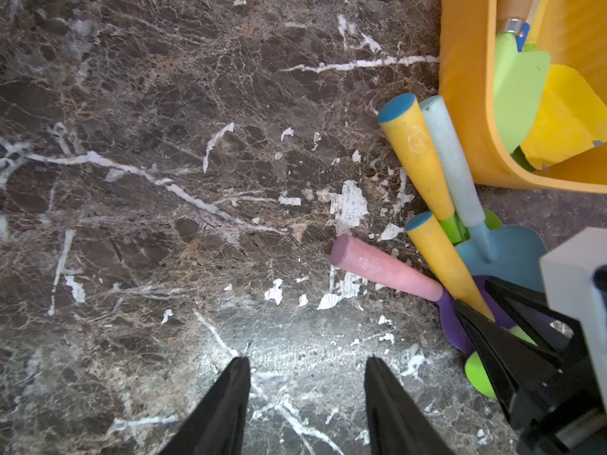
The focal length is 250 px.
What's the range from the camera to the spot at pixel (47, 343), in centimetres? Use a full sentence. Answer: Looking through the camera, the spot at pixel (47, 343) is about 17 cm away.
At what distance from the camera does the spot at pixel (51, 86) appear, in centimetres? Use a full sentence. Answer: From the viewpoint of this photo, the spot at pixel (51, 86) is 17 cm away.
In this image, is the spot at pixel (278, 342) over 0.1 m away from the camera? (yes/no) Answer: Yes.
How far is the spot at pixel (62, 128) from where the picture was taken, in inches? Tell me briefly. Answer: The depth of the spot at pixel (62, 128) is 7 in.
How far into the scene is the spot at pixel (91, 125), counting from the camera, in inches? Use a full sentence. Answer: The estimated depth of the spot at pixel (91, 125) from the camera is 7 in.
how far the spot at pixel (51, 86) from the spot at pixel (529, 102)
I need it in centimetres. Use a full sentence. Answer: The actual distance between the spot at pixel (51, 86) and the spot at pixel (529, 102) is close to 36 cm.
